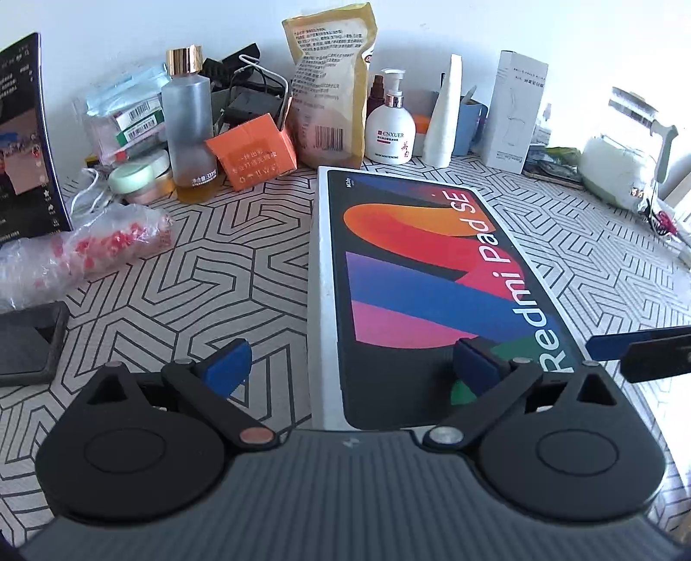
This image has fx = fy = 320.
Is the spot at (448, 339) less than 10 centimetres from the camera?
1: No 2: Yes
1
If I'm looking through this camera, how far away is the spot at (540, 115)?
1: 101 centimetres 2: 54 centimetres
2
i need the depth for the spot at (279, 146)
1: 87 centimetres 2: 54 centimetres 3: 138 centimetres 4: 34 centimetres
4
please estimate depth for the spot at (562, 80)
1: 91 centimetres 2: 49 centimetres 3: 27 centimetres
2
Depth to the spot at (437, 486), please.
1: 4 centimetres 2: 7 centimetres
1
Distance of the spot at (496, 227) from the lens?
1: 27 centimetres 2: 281 centimetres 3: 128 centimetres 4: 59 centimetres
1
Is the spot at (435, 50) in excess of 90 centimetres from the lens?
1: No 2: Yes
1
